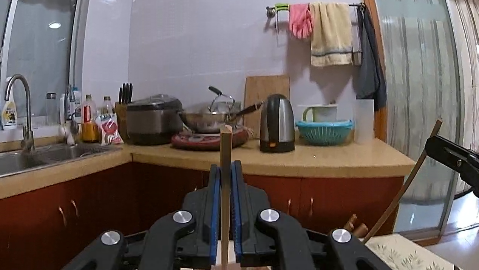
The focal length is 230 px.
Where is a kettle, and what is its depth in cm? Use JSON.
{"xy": [276, 116], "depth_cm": 88.9}
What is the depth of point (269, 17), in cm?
129.0
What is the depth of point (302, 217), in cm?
71.6
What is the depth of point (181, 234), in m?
0.072
